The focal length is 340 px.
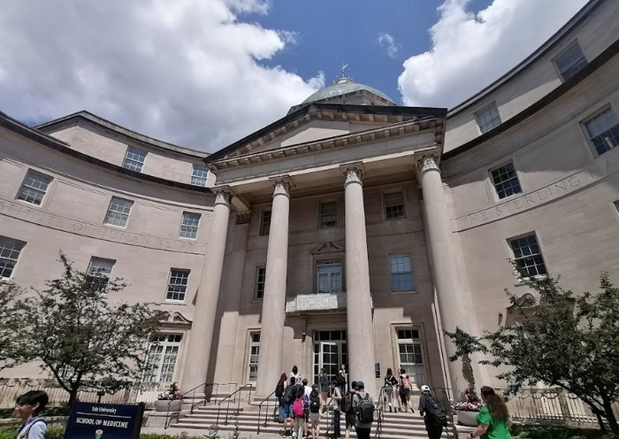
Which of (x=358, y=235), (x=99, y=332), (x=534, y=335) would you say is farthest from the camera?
(x=358, y=235)

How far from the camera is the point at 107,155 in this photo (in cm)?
2420

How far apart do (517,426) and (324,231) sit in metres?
13.3

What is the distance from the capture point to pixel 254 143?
21.2 metres

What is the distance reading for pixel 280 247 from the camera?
17562 millimetres

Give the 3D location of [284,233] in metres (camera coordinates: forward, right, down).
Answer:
(18.06, -1.35, 0.73)

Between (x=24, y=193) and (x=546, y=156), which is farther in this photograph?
(x=24, y=193)

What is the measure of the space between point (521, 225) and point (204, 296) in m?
16.1

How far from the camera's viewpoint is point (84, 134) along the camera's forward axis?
23797 mm

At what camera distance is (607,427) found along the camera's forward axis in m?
10.5

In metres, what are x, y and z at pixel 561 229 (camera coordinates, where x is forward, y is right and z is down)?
(14.91, 11.09, 0.45)

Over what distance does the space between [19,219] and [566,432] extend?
2570 cm

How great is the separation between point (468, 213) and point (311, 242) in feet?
30.1

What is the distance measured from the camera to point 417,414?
12922 millimetres

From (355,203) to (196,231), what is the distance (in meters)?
12.6

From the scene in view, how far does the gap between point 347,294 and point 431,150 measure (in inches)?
333

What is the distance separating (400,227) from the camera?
20.0 meters

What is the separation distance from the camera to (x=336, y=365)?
1795cm

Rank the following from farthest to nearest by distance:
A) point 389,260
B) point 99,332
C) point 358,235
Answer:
point 389,260 > point 358,235 > point 99,332

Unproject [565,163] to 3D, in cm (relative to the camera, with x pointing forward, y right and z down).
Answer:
(1548, 1171, -257)

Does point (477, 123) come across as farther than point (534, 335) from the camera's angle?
Yes

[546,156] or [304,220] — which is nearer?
[546,156]

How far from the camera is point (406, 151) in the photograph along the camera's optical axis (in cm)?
1783
